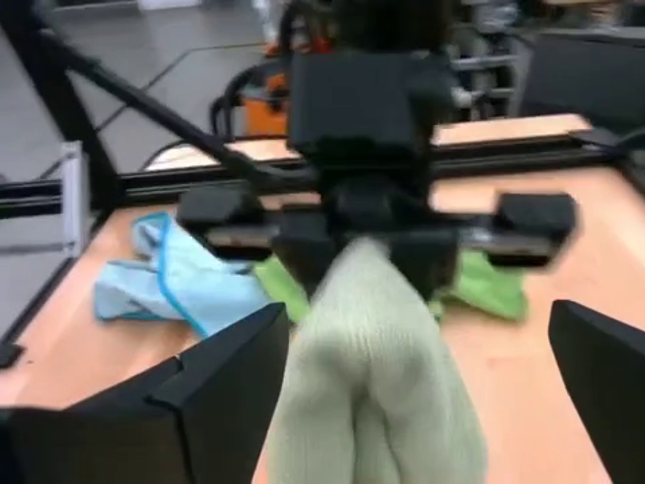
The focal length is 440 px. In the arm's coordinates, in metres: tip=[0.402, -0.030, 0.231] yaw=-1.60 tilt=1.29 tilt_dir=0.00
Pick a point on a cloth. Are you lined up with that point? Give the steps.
Cloth: at (376, 424)
Spot straight below the gripper: (422, 413)
Gap right in the image ≈ -0.015 m
Gap up in the image ≈ 0.002 m
Image right, in the arm's axes = (cos(yaw), sin(yaw)) = (cos(-1.60), sin(-1.60)) = (-0.029, -1.000)
Image up, in the arm's axes = (-sin(yaw), cos(yaw)) = (1.000, -0.029)
Move = gap right * image right + gap up * image up = -0.015 * (-0.029, -1.000) + 0.002 * (1.000, -0.029) = (0.002, 0.015) m
New position = tip + move = (0.402, -0.030) + (0.002, 0.015) = (0.404, -0.015) m
Length of the move = sqrt(0.002^2 + 0.015^2) = 0.015 m
Lined up (within 0.02 m)? 0.015 < 0.02, so yes
